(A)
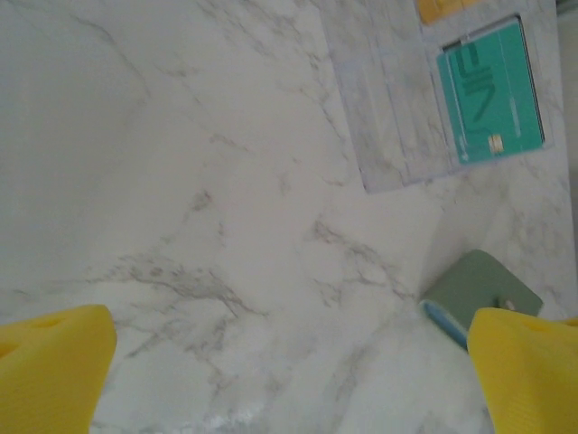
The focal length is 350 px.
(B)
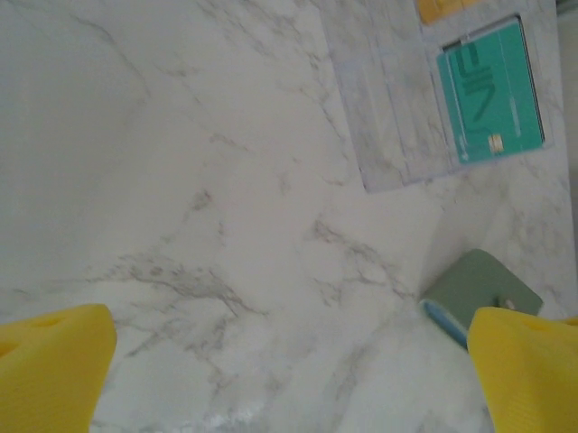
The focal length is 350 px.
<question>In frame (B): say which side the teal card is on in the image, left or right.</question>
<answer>right</answer>
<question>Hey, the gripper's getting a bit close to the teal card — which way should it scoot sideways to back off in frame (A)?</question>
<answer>left</answer>
